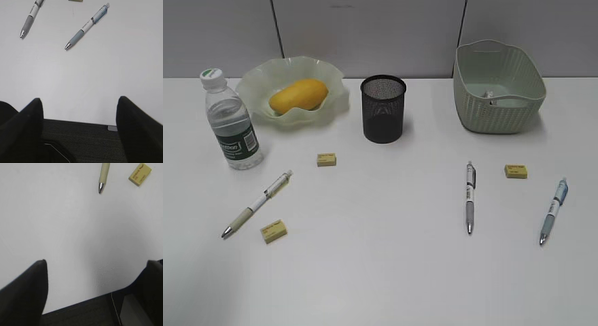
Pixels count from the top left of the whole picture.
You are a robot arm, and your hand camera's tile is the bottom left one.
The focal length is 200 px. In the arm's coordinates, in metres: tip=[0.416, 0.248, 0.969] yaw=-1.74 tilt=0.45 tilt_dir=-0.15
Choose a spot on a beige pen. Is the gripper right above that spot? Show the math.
Beige pen: at (106, 165)
Where the gripper would land: (94, 254)
Error right in the image ≈ 0.016 m
Error up in the image ≈ 0.135 m
Image right, in the arm's axes = (cos(yaw), sin(yaw)) = (cos(-1.74), sin(-1.74)) = (-0.168, -0.986)
Image up, in the arm's axes = (-sin(yaw), cos(yaw)) = (0.986, -0.168)
Move = error right * image right + error up * image up = 0.016 * (-0.168, -0.986) + 0.135 * (0.986, -0.168) = (0.130, -0.038) m
New position = tip + move = (0.416, 0.248) + (0.130, -0.038) = (0.546, 0.210) m
Length of the move = sqrt(0.130^2 + (-0.038)^2) = 0.135 m
Lined up (within 0.02 m)? 0.135 >= 0.02, so no
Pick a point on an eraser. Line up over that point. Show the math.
Eraser: at (140, 173)
Where the gripper would land: (94, 254)
Error right in the image ≈ 0.065 m
Error up in the image ≈ 0.121 m
Image right, in the arm's axes = (cos(yaw), sin(yaw)) = (cos(-1.74), sin(-1.74)) = (-0.168, -0.986)
Image up, in the arm's axes = (-sin(yaw), cos(yaw)) = (0.986, -0.168)
Move = error right * image right + error up * image up = 0.065 * (-0.168, -0.986) + 0.121 * (0.986, -0.168) = (0.108, -0.084) m
New position = tip + move = (0.416, 0.248) + (0.108, -0.084) = (0.524, 0.164) m
Length of the move = sqrt(0.108^2 + (-0.084)^2) = 0.137 m
Already lined up (within 0.02 m)? 0.137 >= 0.02, so no
